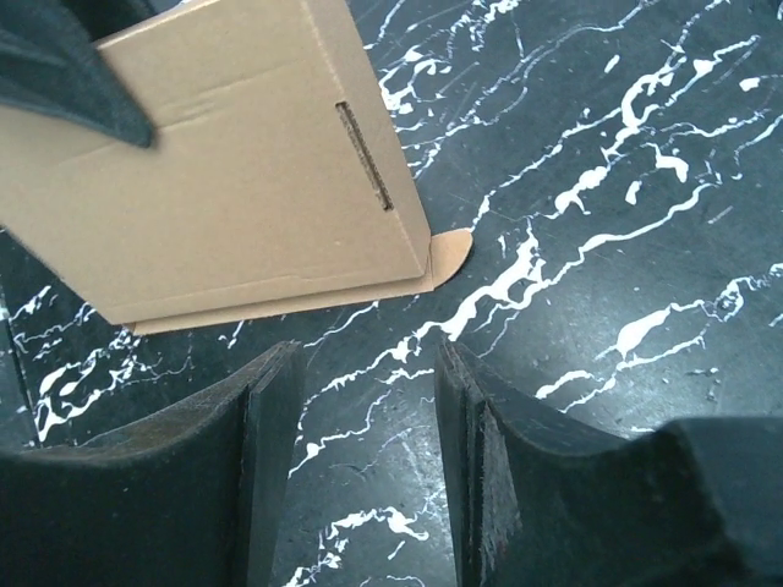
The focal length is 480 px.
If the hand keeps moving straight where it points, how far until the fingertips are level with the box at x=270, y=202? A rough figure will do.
about 3 in
